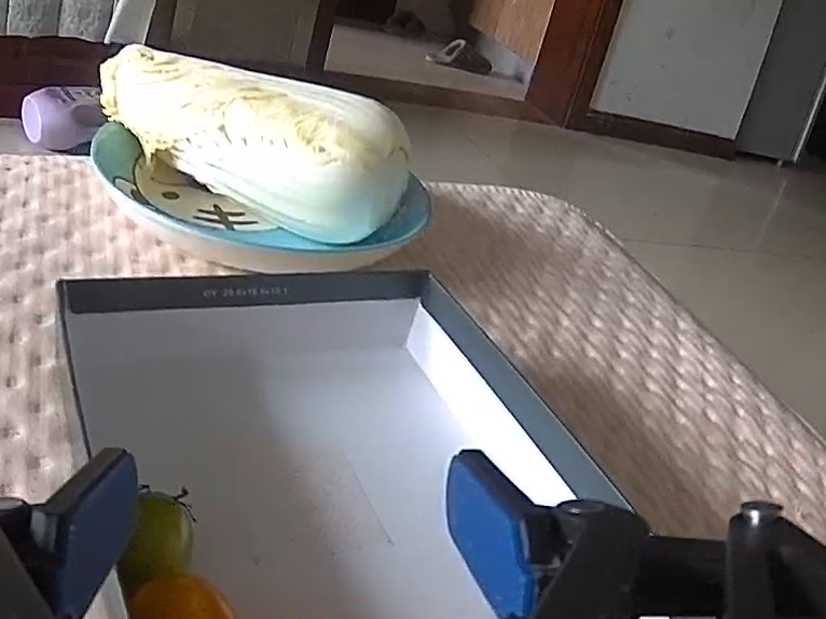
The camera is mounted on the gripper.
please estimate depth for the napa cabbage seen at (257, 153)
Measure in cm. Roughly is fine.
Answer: 43
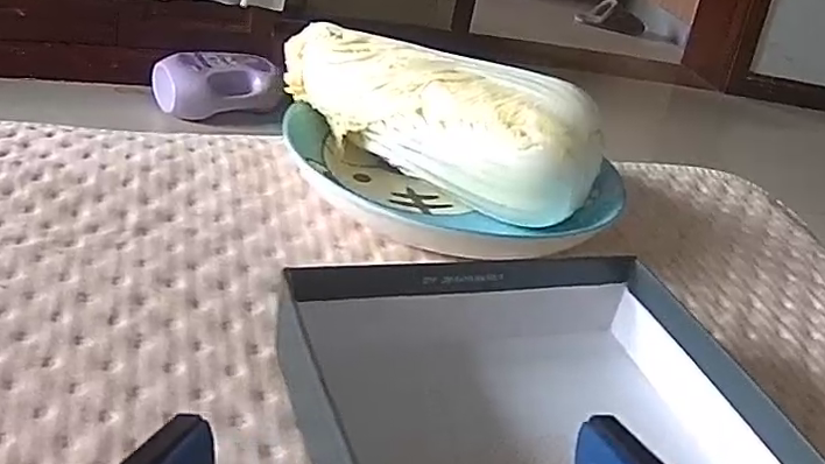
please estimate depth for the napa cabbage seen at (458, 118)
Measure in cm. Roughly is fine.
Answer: 47
